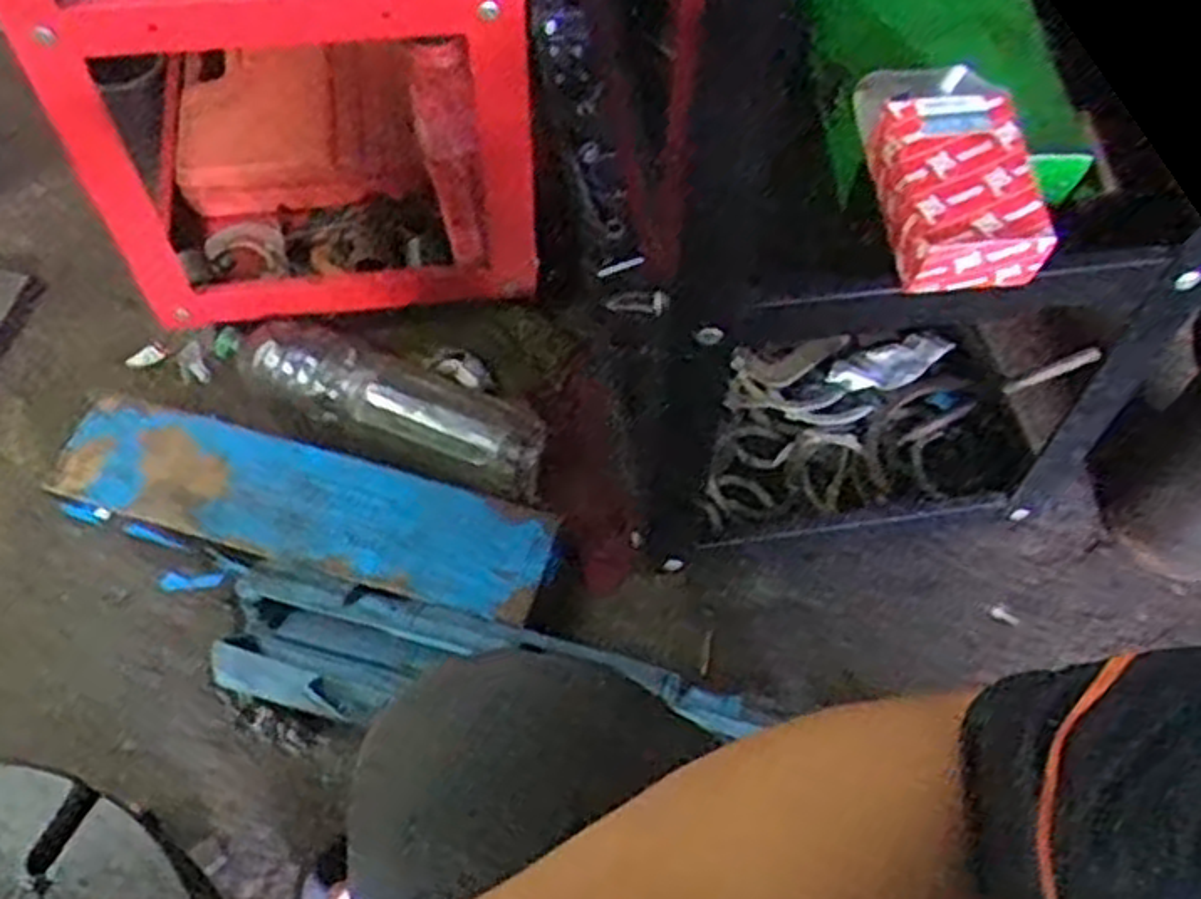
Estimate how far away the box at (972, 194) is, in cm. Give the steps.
Edge pixels: (960, 94), (960, 291)
Real size ≈ 11.9 cm
Size in pixels = 291 - 94 = 197 px
Focal length ≈ 1150 px
Distance = focal length · real size / size in pixels = 1150 · 11.9 / 197 = 69.5 cm
